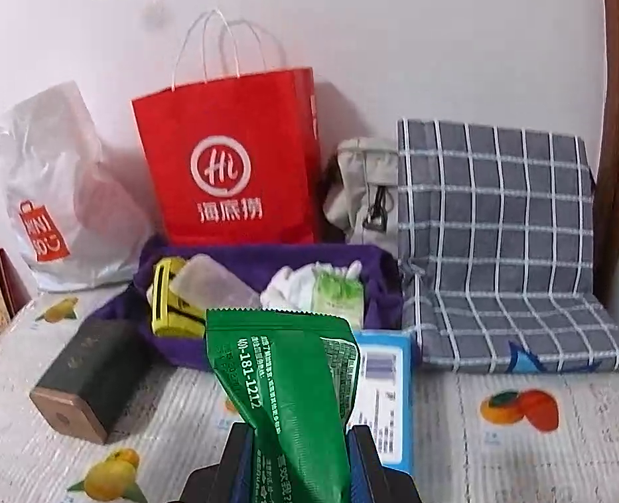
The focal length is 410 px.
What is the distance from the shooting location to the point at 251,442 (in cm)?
10.2

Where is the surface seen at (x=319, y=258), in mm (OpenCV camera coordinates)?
(14, 9, 559)

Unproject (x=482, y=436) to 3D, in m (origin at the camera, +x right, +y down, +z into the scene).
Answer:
(0.153, 0.155, 0.307)

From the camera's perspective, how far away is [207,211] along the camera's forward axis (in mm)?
572

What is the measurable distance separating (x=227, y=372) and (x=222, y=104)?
447 mm

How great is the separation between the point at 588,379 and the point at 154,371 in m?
0.48

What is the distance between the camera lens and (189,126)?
514 mm

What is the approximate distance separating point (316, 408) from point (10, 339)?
609mm

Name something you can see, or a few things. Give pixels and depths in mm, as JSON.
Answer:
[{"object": "green packet", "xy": [301, 478], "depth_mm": 96}, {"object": "table", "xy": [592, 478], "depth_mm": 249}]

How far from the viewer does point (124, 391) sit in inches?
14.63

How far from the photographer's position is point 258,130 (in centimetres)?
50.8

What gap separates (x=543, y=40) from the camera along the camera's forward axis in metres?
0.50

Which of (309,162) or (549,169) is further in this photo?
(309,162)

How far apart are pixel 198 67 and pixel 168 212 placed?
24.0cm

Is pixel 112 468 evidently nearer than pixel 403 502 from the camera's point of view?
No

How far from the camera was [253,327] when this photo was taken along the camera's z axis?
0.441 feet

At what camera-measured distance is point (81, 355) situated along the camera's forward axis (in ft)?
1.18

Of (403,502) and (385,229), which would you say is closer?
(403,502)
